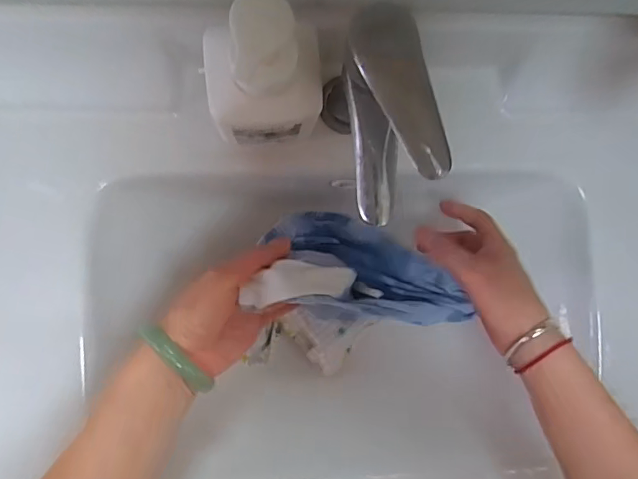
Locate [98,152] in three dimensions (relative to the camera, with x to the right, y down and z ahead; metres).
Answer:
(-0.218, -0.086, 0.473)

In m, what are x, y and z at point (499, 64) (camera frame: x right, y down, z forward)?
(0.170, -0.165, 0.451)

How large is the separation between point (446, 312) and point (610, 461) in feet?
0.49

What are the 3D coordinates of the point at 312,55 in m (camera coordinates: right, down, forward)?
(-0.005, -0.135, 0.349)

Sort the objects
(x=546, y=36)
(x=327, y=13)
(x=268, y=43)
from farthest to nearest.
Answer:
(x=546, y=36) > (x=327, y=13) > (x=268, y=43)

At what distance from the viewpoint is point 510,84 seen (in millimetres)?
455

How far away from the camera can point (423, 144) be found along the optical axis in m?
0.28

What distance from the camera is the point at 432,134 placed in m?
0.28

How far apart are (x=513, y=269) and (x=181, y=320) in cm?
25.4

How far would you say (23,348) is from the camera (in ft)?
1.47

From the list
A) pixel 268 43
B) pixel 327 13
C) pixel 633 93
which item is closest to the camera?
pixel 268 43

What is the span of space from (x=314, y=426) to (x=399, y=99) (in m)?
0.36

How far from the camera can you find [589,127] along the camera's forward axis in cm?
49.3

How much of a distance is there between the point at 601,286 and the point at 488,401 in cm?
18.3

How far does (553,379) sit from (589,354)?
18.3cm

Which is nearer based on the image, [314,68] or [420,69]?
[420,69]

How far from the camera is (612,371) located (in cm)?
52.3

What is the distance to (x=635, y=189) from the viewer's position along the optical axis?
504mm

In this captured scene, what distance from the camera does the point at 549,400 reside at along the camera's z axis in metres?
0.34

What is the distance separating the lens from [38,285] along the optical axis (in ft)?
1.50

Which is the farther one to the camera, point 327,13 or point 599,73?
point 599,73

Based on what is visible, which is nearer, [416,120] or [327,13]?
[416,120]

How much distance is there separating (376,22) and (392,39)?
0.01 meters
